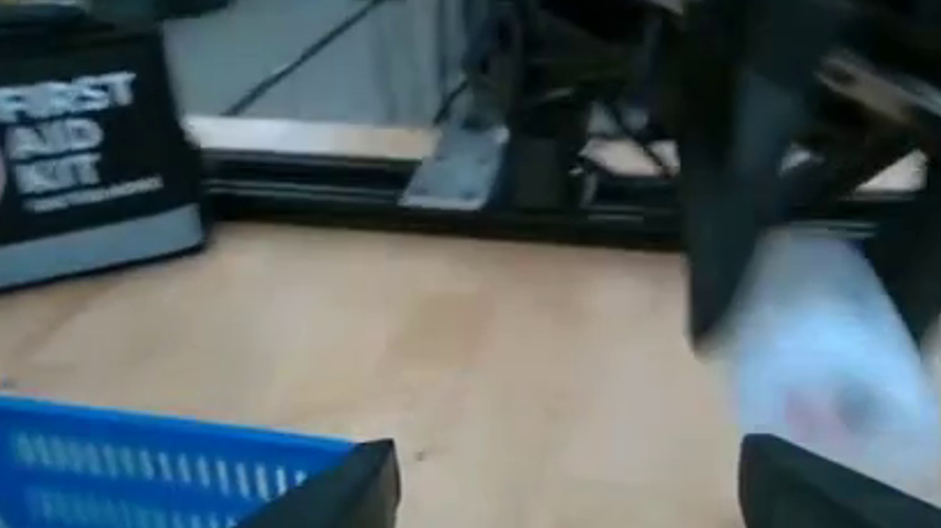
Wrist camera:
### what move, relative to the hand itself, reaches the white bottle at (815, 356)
4.7 cm to the right; 0.4 cm up; 3.0 cm forward.

